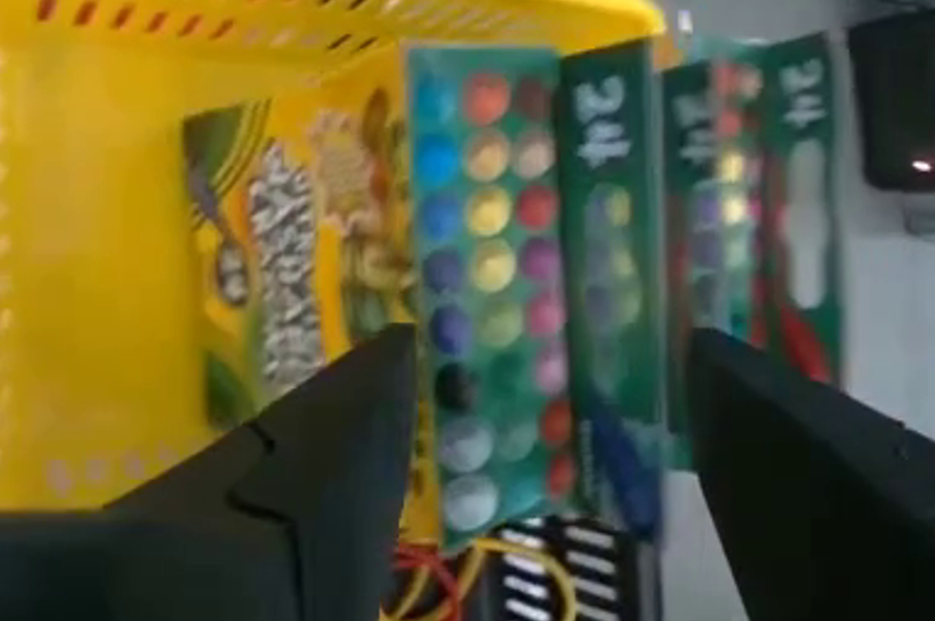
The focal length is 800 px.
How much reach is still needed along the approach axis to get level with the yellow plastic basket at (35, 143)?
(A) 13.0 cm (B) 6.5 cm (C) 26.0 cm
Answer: B
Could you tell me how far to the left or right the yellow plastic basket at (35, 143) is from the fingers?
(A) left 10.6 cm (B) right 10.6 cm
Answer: A
